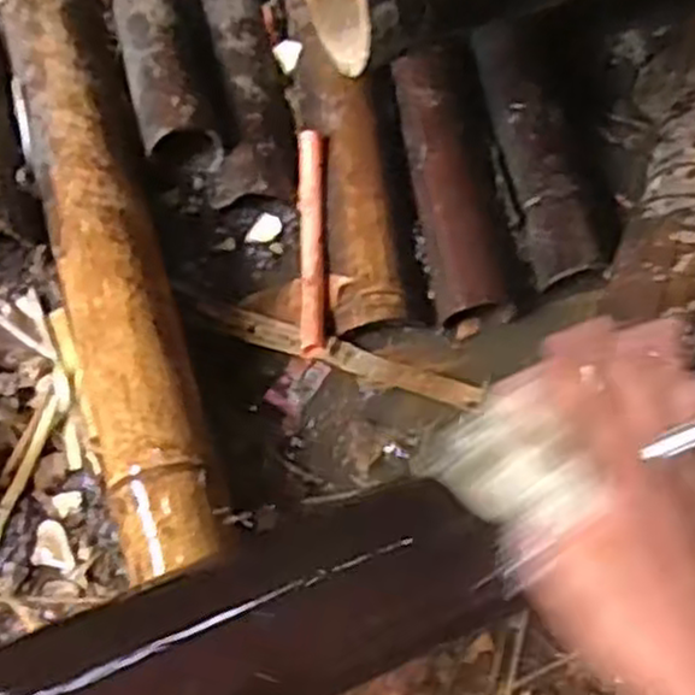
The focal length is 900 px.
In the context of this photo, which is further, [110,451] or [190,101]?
[190,101]

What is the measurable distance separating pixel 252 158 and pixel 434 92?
165 mm

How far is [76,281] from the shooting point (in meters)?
0.655

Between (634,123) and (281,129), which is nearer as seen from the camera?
(281,129)

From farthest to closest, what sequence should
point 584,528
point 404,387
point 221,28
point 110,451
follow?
point 221,28 > point 404,387 > point 110,451 > point 584,528

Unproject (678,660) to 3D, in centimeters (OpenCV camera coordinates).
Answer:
(14.2, 13.4, 37.9)

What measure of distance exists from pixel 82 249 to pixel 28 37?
0.208m

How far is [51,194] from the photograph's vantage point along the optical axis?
69.0cm

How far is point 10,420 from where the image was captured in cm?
65.5

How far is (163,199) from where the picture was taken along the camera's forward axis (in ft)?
2.431

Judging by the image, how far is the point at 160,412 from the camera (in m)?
0.605

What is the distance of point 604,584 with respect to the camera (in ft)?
1.331

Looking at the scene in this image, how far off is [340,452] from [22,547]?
23.8 cm

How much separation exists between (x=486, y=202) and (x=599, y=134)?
160 mm

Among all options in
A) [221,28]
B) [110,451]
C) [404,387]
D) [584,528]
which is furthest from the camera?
[221,28]

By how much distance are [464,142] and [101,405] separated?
14.57 inches

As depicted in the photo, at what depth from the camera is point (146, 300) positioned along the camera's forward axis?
647 millimetres

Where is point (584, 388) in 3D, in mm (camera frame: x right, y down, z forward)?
(122, 21, 463)

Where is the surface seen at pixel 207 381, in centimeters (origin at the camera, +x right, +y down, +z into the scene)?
(-10.7, 2.6, 69.4)

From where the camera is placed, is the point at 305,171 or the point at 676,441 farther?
the point at 305,171

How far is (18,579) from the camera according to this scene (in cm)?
61.3

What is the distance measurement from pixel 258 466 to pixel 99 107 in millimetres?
306

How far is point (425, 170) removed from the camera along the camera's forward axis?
0.751m
